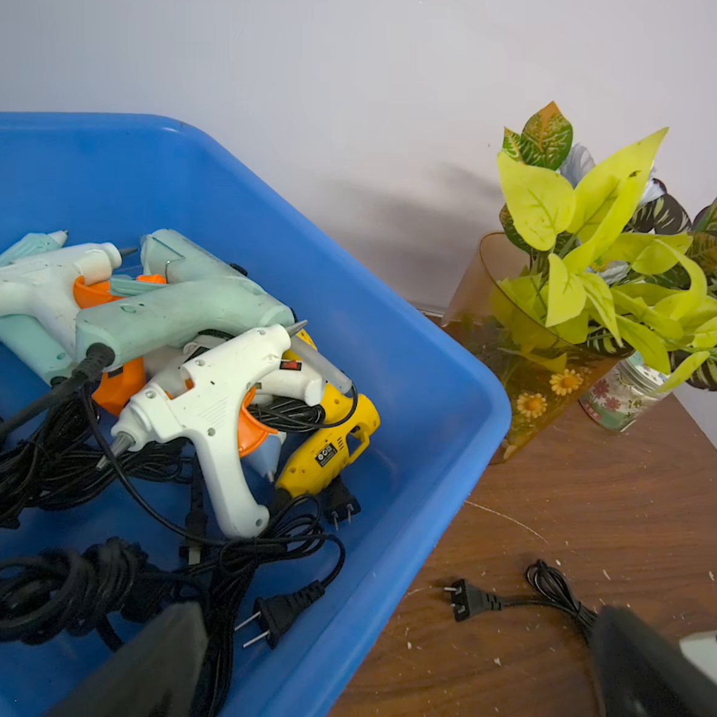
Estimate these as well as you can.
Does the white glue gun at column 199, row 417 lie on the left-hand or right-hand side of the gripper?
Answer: left
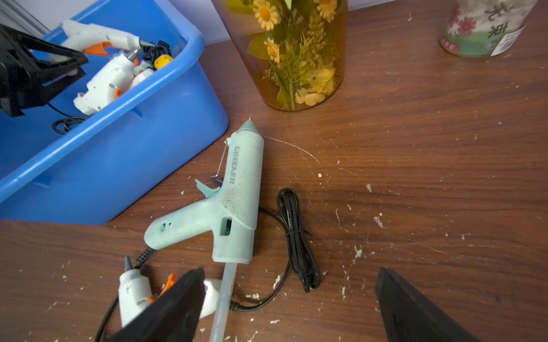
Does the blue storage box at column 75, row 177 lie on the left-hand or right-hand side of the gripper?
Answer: left
